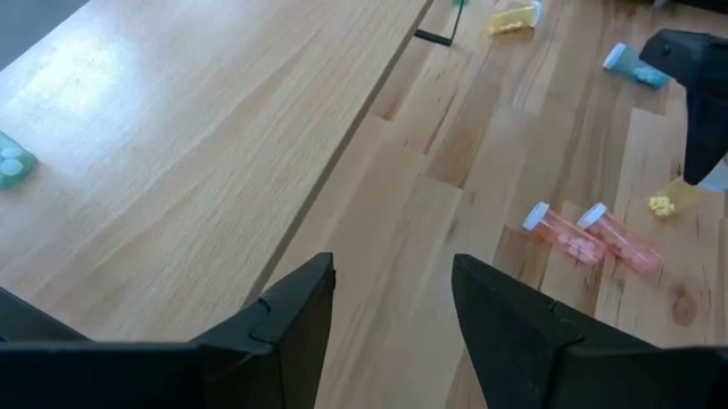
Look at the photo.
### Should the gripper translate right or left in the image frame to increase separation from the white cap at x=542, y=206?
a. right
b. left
b

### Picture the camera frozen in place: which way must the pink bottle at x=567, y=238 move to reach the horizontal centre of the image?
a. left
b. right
a

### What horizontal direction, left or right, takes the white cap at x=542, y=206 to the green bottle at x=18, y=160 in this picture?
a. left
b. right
a

